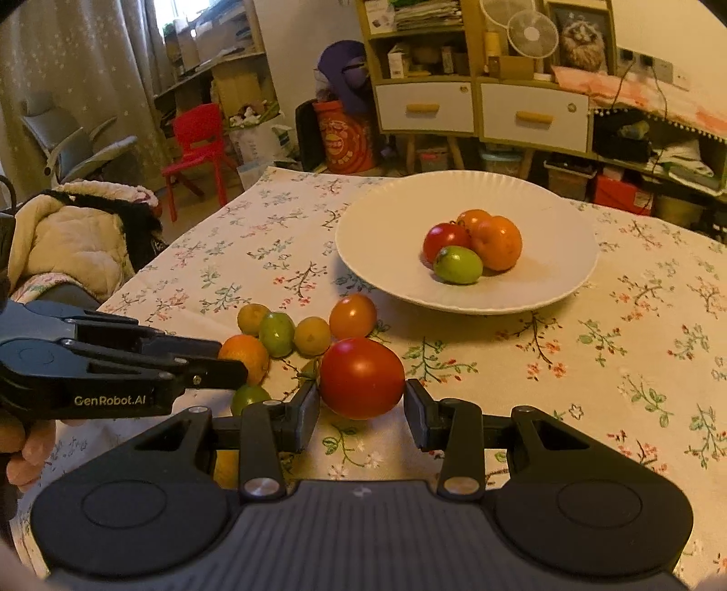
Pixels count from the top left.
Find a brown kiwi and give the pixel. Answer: I can't find the brown kiwi in this picture.
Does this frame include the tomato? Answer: yes
